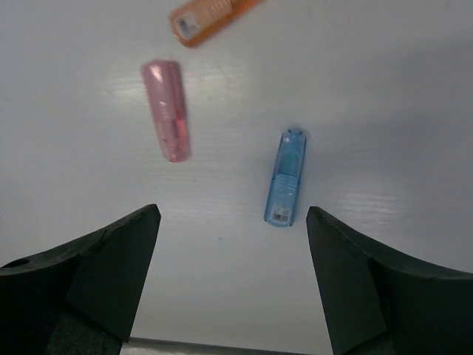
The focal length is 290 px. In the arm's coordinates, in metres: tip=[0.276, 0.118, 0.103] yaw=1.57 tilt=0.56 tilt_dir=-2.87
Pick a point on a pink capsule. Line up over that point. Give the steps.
Pink capsule: pixel (168, 111)
Spot straight below the gripper: (257, 156)
Gap right in the picture ≈ -0.074 m
Gap up in the picture ≈ 0.039 m
Picture right, in the arm's axes = (cos(yaw), sin(yaw)) = (cos(1.57), sin(1.57)) = (0.001, 1.000)
Picture up, in the arm's axes = (-sin(yaw), cos(yaw)) = (-1.000, 0.001)
Move = gap right × picture right + gap up × picture up = -0.074 × (0.001, 1.000) + 0.039 × (-1.000, 0.001) = (-0.039, -0.074) m
Goal = tip + move = (0.276, 0.118) + (-0.039, -0.074) = (0.237, 0.044) m
Length of the move = √((-0.039)² + (-0.074)²) = 0.084 m
Already lined up (within 0.02 m)? 0.084 ≥ 0.02, so no
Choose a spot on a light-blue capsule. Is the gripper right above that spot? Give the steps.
Light-blue capsule: pixel (286, 177)
Spot straight below the gripper: (257, 156)
Gap right in the picture ≈ 0.026 m
Gap up in the picture ≈ -0.013 m
Picture right, in the arm's axes = (cos(yaw), sin(yaw)) = (cos(1.57), sin(1.57)) = (0.001, 1.000)
Picture up, in the arm's axes = (-sin(yaw), cos(yaw)) = (-1.000, 0.001)
Move = gap right × picture right + gap up × picture up = 0.026 × (0.001, 1.000) + (-0.013) × (-1.000, 0.001) = (0.013, 0.026) m
Goal = tip + move = (0.276, 0.118) + (0.013, 0.026) = (0.289, 0.144) m
Length of the move = √(0.013² + 0.026²) = 0.029 m
Lined up (within 0.02 m)? 0.029 ≥ 0.02, so no
